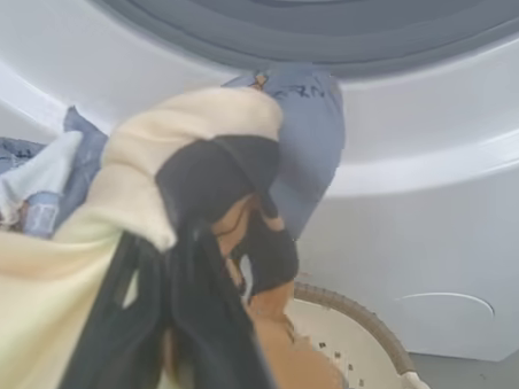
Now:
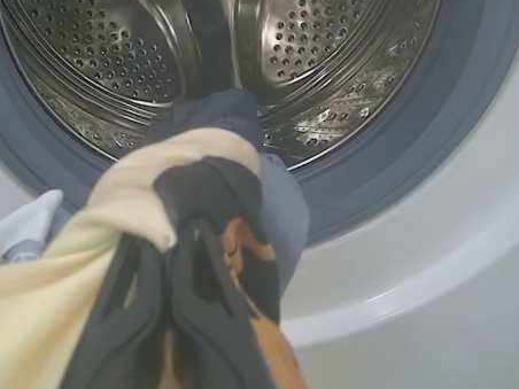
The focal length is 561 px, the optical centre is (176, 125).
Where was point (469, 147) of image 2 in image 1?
out of view
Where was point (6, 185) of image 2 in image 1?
out of view
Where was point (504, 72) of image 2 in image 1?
out of view
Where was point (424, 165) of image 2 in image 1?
out of view
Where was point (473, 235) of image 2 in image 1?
out of view
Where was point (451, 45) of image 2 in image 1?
out of view
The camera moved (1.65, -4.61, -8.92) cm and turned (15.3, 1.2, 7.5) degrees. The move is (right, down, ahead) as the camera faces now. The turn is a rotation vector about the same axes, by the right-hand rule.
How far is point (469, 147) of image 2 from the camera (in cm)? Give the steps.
Match in image 1: out of view, so can't triangulate
Depth by eye ≈ 35.4 cm
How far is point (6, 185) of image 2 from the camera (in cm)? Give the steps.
Match in image 1: out of view, so can't triangulate
Depth by eye ≈ 35.3 cm
